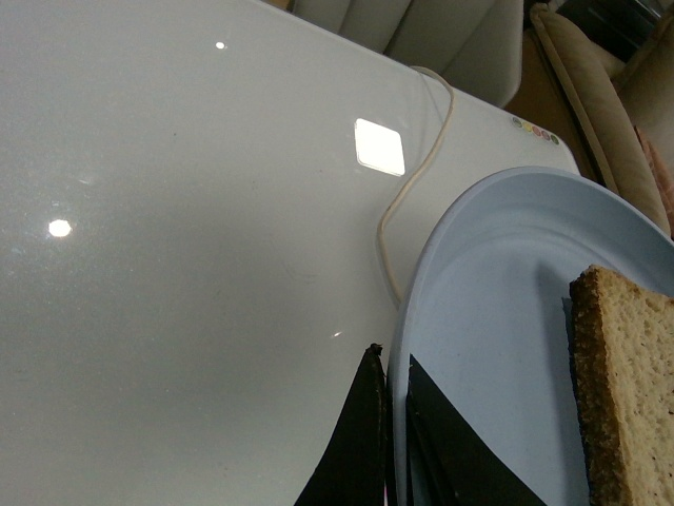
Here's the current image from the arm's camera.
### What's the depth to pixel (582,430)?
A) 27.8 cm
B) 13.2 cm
B) 13.2 cm

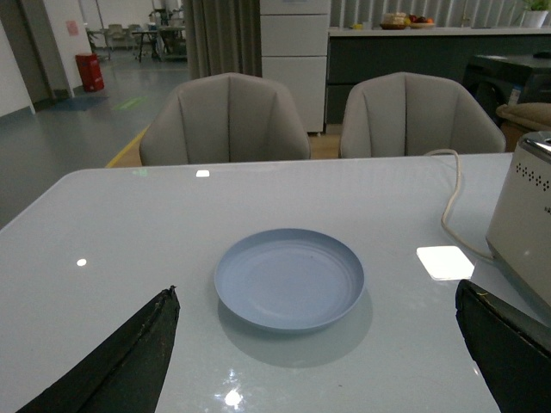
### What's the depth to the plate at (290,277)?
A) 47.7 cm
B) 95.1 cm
A) 47.7 cm

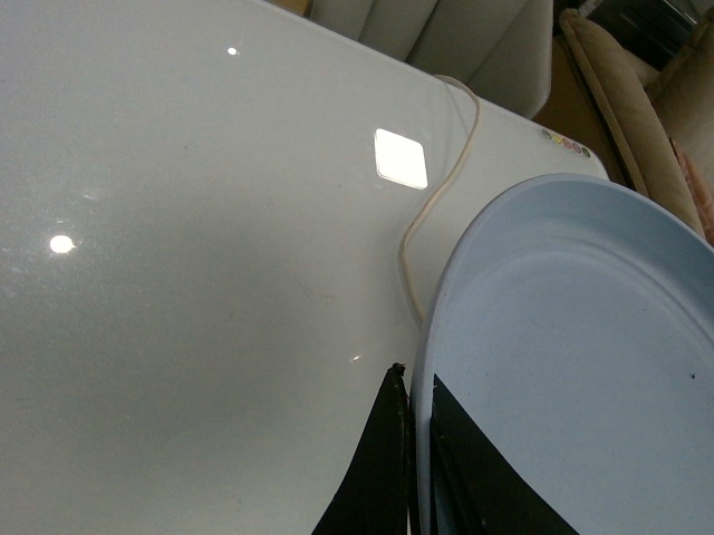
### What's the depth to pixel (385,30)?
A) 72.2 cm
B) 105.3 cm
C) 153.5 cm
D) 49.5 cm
A) 72.2 cm

